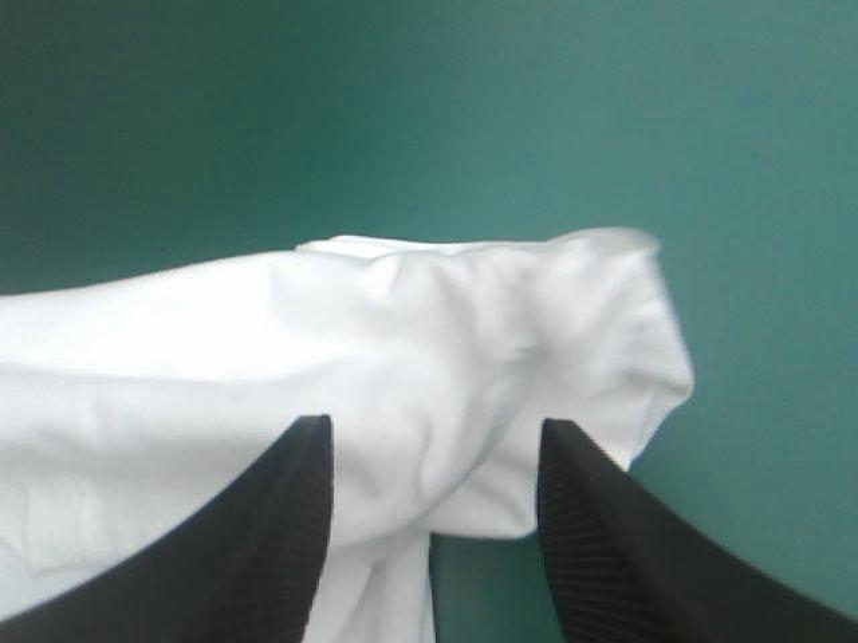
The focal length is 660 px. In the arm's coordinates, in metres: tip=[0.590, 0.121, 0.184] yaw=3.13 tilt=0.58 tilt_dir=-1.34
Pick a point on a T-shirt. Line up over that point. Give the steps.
T-shirt: at (401, 335)
Spot straight below the gripper: (466, 450)
Offset right in the image ≈ -0.019 m
Offset up in the image ≈ 0.032 m
Image right, in the arm's axes = (cos(yaw), sin(yaw)) = (cos(3.13), sin(3.13)) = (-1.000, 0.012)
Image up, in the arm's axes = (-sin(yaw), cos(yaw)) = (-0.012, -1.000)
Move = offset right × image right + offset up × image up = -0.019 × (-1.000, 0.012) + 0.032 × (-0.012, -1.000) = (0.019, -0.032) m
Target = tip + move = (0.590, 0.121) + (0.019, -0.032) = (0.609, 0.089) m
Distance to move = √(0.019² + (-0.032)²) = 0.037 m
Lined up to begin with (within 0.02 m)? 0.037 ≥ 0.02, so no
